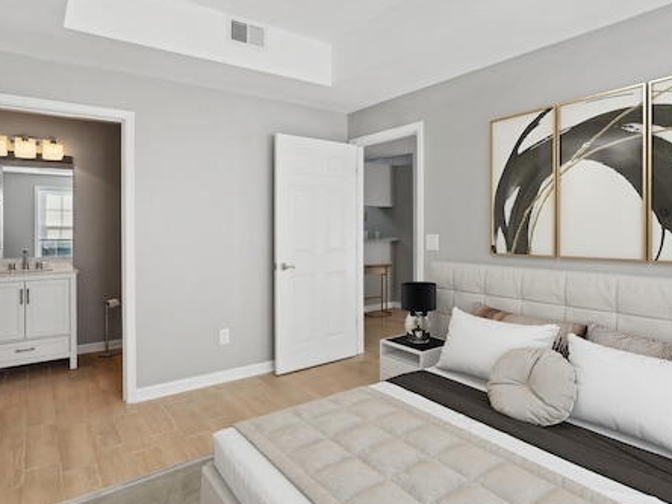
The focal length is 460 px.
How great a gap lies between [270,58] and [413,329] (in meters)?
2.22

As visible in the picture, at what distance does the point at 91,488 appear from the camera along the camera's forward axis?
240cm

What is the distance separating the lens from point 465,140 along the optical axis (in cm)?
324

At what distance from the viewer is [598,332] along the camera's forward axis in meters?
2.24

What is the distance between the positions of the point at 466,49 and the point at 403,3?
499mm

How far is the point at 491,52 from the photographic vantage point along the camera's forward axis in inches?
111

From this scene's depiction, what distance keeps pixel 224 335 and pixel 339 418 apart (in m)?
2.15

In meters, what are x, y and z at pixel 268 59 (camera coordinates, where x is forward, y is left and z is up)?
(3.33, 0.48, 1.40)

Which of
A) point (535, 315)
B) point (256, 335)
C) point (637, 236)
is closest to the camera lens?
point (637, 236)

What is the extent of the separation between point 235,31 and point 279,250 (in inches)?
66.6

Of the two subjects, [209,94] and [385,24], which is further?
[209,94]

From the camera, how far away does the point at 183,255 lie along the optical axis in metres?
3.66

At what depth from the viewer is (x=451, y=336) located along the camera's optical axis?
2611mm

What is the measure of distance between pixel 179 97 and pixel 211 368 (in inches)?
84.8

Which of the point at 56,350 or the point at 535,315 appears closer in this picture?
the point at 535,315

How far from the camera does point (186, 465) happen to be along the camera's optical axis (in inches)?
102

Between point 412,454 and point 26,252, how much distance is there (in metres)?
4.49

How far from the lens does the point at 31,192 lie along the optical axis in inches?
182

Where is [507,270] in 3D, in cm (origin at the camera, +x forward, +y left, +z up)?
(287, -111, -12)

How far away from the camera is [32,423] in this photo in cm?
319

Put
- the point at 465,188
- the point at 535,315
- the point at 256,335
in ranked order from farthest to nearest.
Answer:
the point at 256,335, the point at 465,188, the point at 535,315

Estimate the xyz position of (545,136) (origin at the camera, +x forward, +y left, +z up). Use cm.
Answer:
(271, -129, 71)

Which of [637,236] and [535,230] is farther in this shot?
[535,230]
